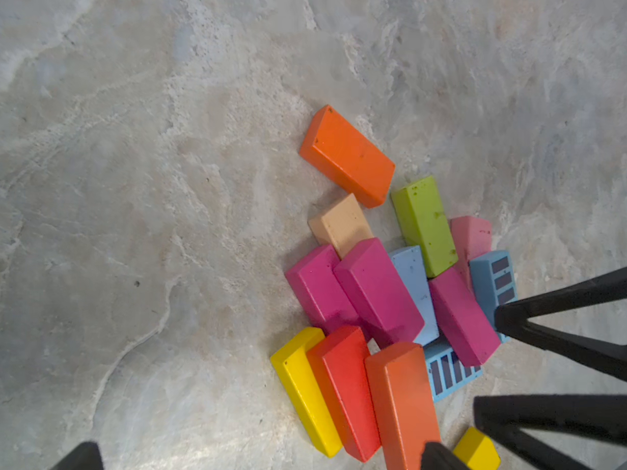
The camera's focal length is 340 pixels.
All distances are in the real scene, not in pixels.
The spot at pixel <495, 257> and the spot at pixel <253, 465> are 0.209 m apart.
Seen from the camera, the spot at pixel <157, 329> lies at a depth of 0.152 m.
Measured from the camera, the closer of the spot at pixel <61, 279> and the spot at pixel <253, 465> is the spot at pixel <61, 279>.
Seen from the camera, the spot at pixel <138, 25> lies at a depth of 0.165 m.
